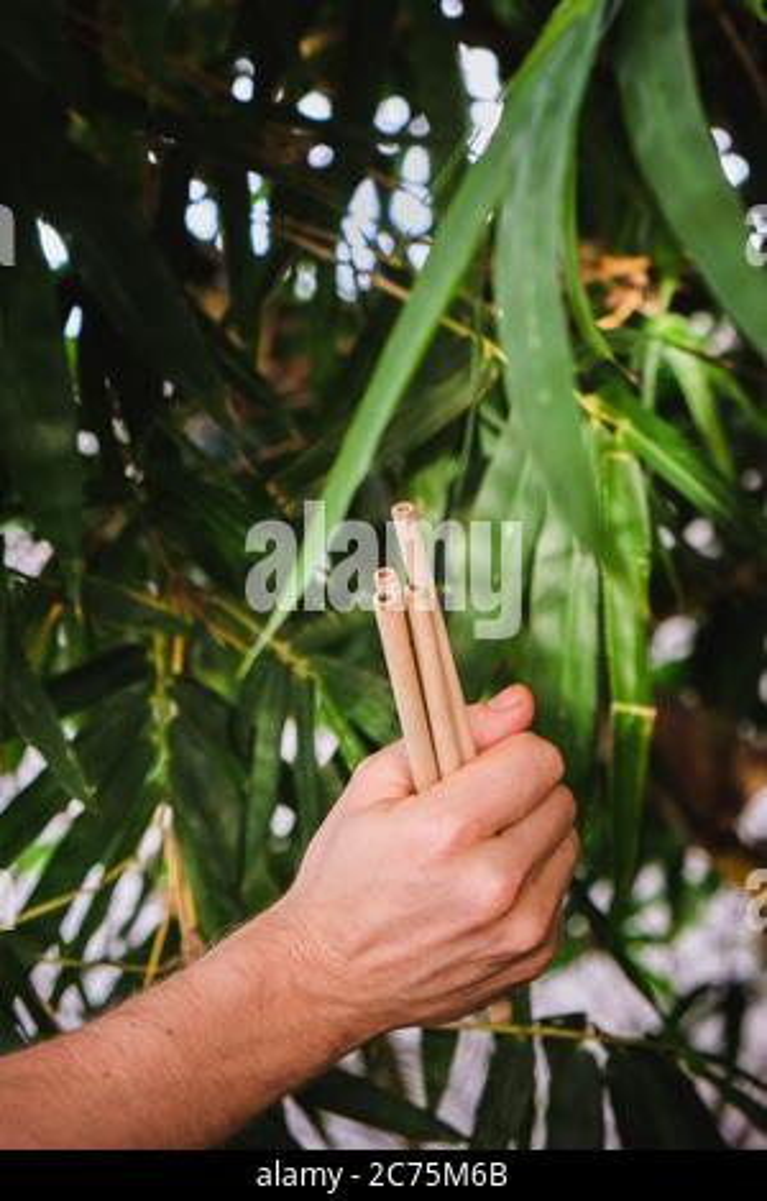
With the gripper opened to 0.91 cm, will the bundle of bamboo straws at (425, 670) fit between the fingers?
No.
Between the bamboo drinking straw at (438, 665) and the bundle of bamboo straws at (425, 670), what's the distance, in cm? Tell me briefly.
That's roughly 0.5 cm.
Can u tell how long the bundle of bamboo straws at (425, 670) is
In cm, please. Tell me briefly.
Maybe 18.9 cm.
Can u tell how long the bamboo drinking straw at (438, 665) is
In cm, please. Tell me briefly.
Best guess, 19.1 cm.
